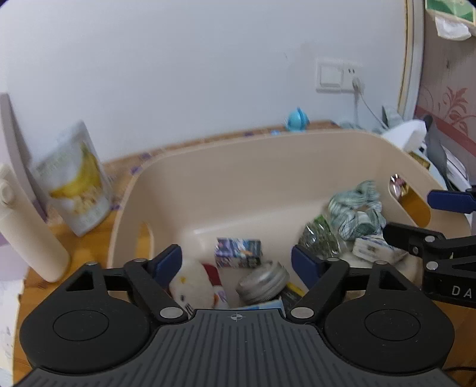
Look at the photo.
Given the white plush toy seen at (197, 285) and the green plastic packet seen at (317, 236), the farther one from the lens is the green plastic packet.
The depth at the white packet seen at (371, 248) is 19 cm.
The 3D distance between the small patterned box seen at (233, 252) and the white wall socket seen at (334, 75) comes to 54 cm.
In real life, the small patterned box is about 5 cm long.
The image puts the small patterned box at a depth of 24 cm.
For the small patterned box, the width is 3 cm.
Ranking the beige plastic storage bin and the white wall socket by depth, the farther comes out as the white wall socket.
